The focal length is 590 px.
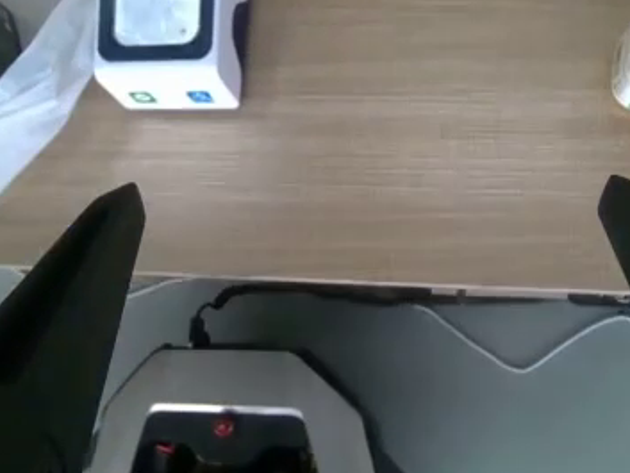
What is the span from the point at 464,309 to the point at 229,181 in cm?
78.4

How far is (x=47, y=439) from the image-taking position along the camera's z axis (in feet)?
0.26

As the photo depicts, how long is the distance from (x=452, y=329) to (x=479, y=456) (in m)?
0.23

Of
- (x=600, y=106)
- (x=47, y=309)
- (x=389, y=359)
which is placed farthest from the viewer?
(x=389, y=359)

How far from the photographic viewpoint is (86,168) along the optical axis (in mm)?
460

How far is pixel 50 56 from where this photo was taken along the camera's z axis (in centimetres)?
40.8

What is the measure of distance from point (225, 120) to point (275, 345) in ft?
2.58

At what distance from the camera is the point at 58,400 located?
8.4 cm

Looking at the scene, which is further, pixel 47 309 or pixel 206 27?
pixel 206 27

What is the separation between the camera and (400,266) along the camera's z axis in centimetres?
40.3

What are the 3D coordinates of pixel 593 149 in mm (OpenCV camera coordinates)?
(191, -60, 393)

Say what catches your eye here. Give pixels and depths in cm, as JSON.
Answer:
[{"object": "scanner", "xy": [168, 15], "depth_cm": 40.2}]

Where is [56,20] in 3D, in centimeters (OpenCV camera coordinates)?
(-18.1, -15.2, 40.7)

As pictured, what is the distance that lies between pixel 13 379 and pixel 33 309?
0.041ft

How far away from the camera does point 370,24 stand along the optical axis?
0.44 m

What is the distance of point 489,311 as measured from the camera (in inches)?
43.50

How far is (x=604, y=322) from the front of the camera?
3.512ft

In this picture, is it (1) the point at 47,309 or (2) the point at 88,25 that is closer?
(1) the point at 47,309
